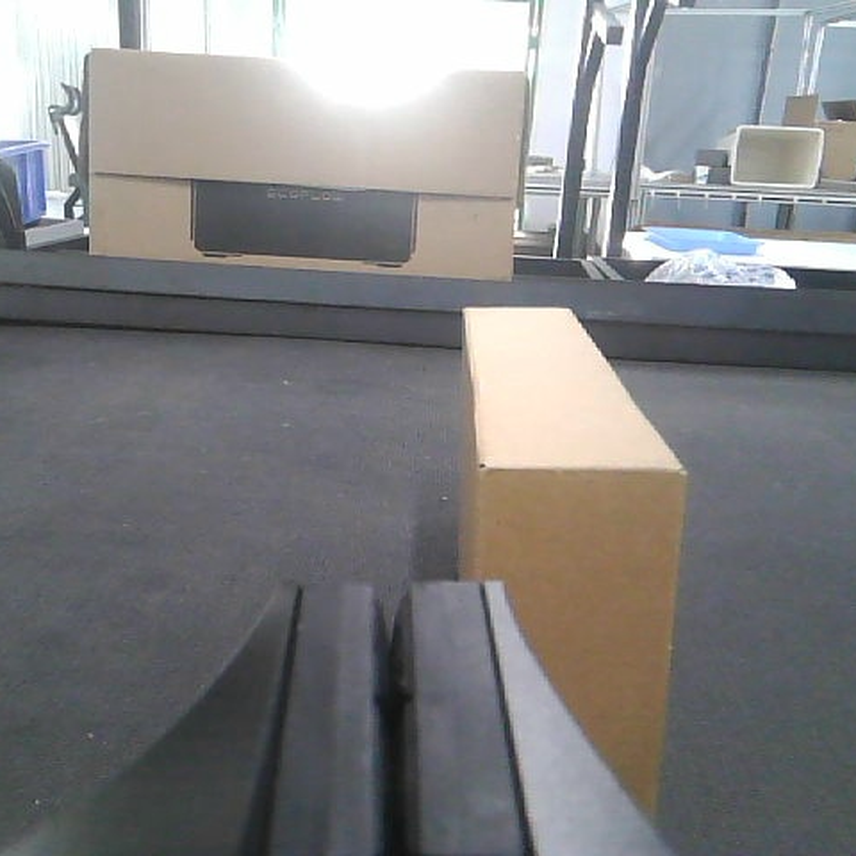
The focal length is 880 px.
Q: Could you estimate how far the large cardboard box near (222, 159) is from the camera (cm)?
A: about 94.5 centimeters
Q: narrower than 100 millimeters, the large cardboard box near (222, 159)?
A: no
